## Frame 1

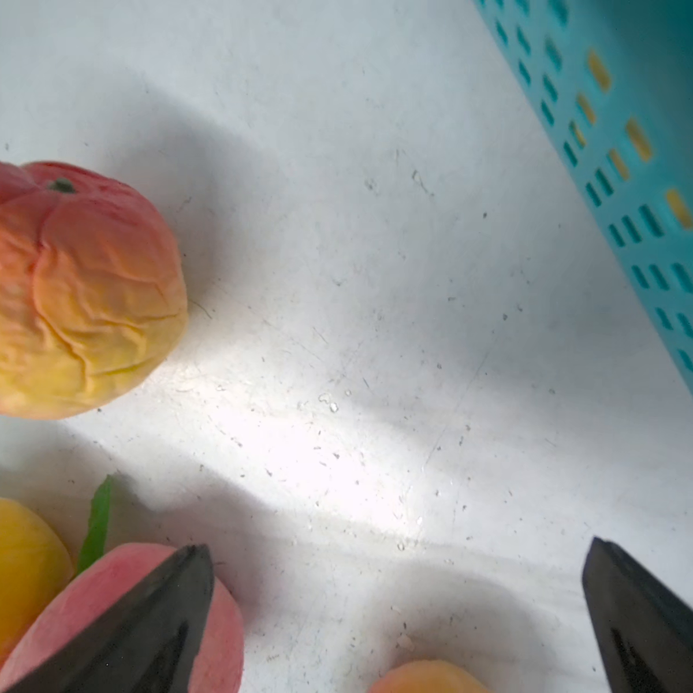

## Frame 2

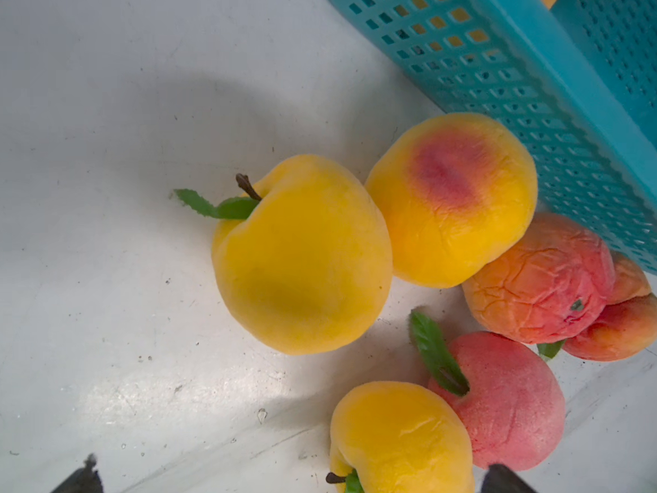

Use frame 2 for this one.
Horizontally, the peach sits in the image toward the right.
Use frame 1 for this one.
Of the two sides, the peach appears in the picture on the left.
